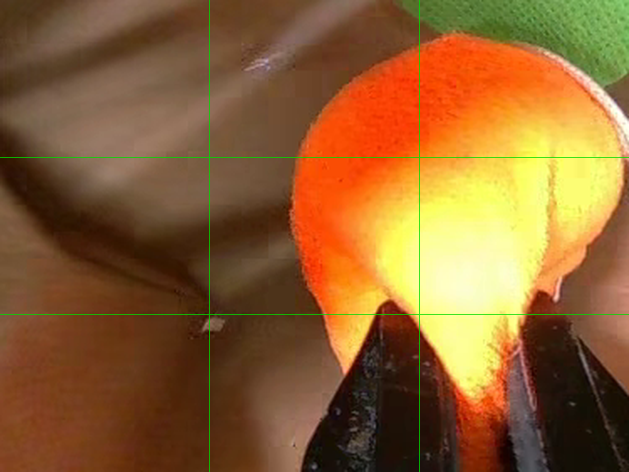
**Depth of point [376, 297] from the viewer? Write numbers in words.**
Nine centimetres.

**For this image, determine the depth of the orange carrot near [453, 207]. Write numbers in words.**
Eight centimetres.

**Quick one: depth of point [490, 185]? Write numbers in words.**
Eight centimetres.

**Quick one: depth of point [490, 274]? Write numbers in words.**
Eight centimetres.

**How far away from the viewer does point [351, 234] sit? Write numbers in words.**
Nine centimetres.

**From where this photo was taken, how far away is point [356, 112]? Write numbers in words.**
Ten centimetres.

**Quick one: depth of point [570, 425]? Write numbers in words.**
Seven centimetres.

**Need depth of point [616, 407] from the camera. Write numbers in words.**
Seven centimetres.

